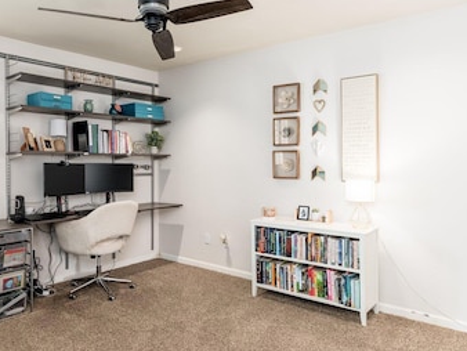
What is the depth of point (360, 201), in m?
3.285
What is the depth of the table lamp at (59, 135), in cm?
405.1
